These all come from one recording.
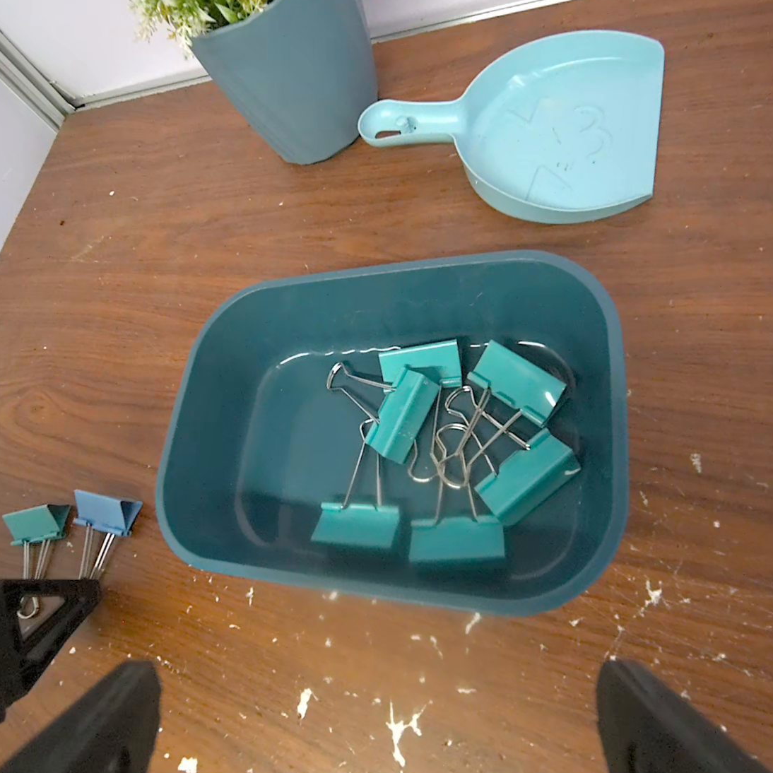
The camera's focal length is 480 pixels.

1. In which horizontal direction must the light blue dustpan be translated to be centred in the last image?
left
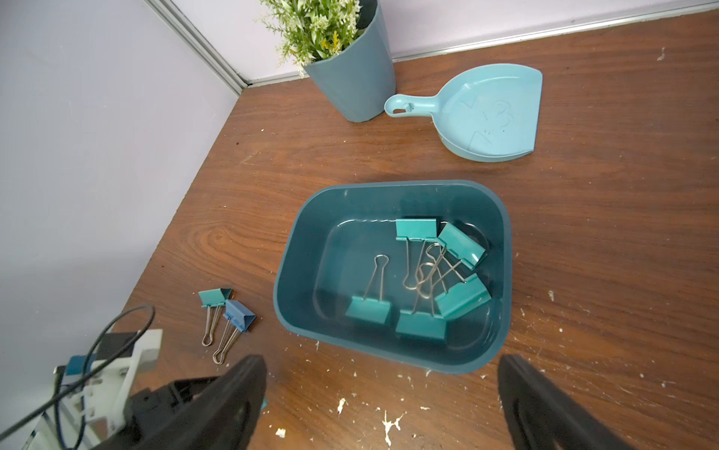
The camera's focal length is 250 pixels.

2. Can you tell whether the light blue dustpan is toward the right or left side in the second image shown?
right
